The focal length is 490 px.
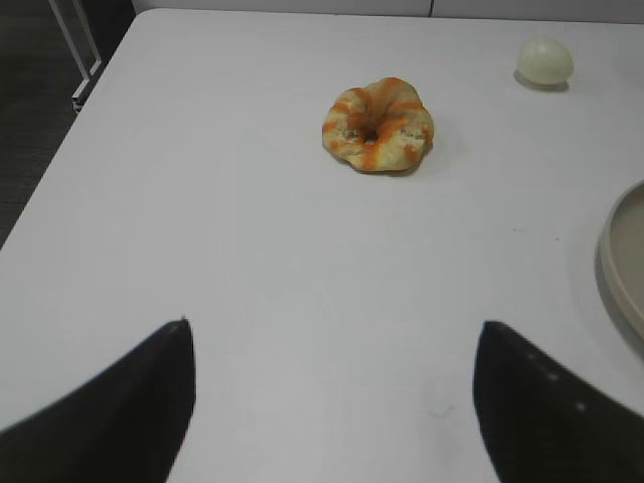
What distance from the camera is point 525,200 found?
0.419m

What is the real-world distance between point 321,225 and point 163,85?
9.83 inches

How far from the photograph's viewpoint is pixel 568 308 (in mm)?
351

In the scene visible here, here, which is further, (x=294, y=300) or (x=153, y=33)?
(x=153, y=33)

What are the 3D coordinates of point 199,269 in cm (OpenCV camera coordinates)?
(-9.3, 3.1, 36.5)

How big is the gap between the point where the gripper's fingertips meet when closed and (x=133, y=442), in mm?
49

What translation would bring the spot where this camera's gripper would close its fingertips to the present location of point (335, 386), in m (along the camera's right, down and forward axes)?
(0.004, 0.067, 0.190)

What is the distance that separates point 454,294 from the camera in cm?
35.6

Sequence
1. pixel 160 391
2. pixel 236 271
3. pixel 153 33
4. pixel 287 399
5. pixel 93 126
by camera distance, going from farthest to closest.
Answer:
pixel 153 33, pixel 93 126, pixel 236 271, pixel 287 399, pixel 160 391

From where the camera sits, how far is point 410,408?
0.993 ft

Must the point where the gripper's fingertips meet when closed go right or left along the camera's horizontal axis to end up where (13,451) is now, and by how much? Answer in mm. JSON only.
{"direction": "left", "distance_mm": 45}

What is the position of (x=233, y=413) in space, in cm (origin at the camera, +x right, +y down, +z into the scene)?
(-5.5, 11.2, 29.9)

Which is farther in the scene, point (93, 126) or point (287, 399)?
point (93, 126)

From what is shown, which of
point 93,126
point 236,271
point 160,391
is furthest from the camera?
point 93,126

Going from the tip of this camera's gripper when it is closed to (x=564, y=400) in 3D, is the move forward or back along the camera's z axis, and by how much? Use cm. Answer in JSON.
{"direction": "back", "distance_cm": 3.8}

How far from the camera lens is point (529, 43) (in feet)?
1.712

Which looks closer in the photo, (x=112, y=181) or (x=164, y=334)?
(x=164, y=334)

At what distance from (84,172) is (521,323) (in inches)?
14.60

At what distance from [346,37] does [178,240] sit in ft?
1.121

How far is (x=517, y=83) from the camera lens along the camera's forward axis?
21.15 inches

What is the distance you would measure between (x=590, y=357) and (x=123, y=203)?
14.28 inches

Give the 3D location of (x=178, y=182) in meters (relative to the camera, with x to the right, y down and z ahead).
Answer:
(-0.125, -0.039, 0.423)

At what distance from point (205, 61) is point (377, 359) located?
15.13 inches

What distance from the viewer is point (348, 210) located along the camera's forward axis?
405 millimetres

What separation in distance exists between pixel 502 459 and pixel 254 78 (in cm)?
48.4

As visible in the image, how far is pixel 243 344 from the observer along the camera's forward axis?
1.074ft

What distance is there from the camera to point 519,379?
0.094 metres
